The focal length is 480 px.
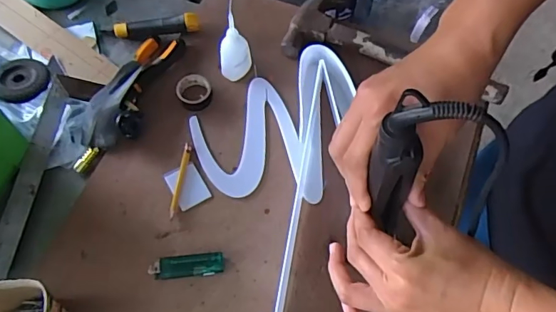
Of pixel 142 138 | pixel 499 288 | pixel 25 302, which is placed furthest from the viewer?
pixel 142 138

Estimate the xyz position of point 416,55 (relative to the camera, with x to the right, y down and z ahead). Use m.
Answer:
(0.109, -0.079, 0.377)

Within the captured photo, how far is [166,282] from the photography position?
0.53 metres

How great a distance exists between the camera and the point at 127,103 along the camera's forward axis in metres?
0.61

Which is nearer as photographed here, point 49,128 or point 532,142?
point 532,142

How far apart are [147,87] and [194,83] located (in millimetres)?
62

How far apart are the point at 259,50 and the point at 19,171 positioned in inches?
13.57

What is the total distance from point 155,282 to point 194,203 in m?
0.10

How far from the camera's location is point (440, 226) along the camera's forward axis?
1.283ft

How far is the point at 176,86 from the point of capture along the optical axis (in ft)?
2.04

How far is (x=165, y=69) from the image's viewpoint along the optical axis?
0.65 m

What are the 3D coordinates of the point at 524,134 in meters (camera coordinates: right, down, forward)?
(0.283, -0.025, 0.552)

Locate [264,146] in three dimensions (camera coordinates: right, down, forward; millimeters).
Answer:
(-17, -12, 602)

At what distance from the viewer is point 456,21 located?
36.7 centimetres

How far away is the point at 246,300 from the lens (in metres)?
0.52

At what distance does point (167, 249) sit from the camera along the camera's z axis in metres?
0.55

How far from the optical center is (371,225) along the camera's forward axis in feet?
1.30

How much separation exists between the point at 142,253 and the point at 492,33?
0.41 m

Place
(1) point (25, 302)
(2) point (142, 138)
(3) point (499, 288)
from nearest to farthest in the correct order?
1. (3) point (499, 288)
2. (1) point (25, 302)
3. (2) point (142, 138)

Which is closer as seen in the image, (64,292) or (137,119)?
(64,292)

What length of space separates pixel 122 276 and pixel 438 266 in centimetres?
34.1
